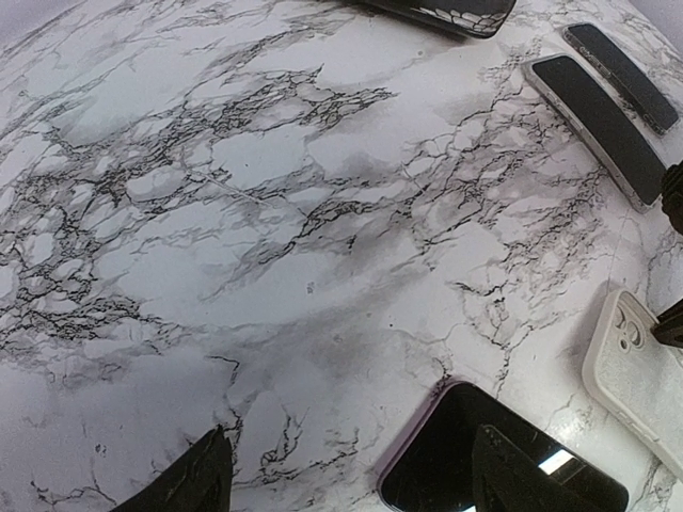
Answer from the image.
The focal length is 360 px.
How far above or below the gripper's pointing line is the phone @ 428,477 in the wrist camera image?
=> down by 6.2 cm
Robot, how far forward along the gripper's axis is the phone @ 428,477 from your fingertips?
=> 2.7 cm
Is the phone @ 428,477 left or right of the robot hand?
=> right
